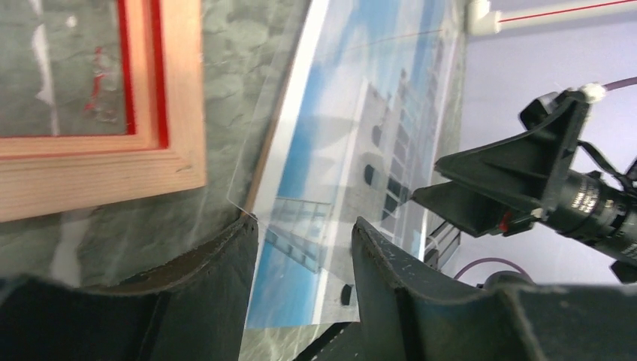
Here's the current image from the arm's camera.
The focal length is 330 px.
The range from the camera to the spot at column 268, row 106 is 0.18 m.
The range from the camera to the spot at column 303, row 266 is 0.20 m.
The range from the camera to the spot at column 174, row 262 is 0.09 m.
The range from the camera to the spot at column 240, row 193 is 0.17 m.
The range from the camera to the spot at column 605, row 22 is 0.48 m.
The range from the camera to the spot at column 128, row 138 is 0.11 m.
